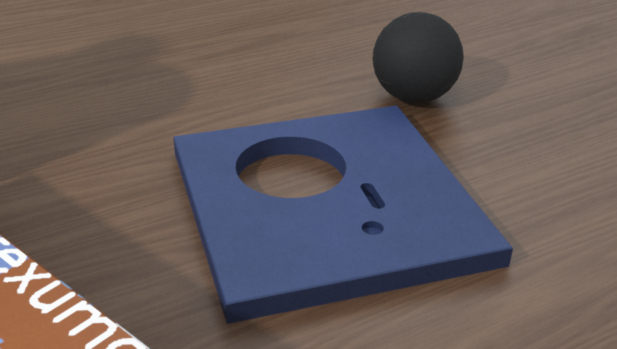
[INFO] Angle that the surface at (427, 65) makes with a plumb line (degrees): 14
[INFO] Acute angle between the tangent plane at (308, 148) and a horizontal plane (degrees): 90
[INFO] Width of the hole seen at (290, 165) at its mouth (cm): 4.5
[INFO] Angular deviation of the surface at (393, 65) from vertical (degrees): 12
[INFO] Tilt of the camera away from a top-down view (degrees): 56
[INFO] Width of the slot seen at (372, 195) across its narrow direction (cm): 0.5
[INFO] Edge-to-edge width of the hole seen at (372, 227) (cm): 0.8
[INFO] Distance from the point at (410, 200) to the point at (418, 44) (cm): 8.7
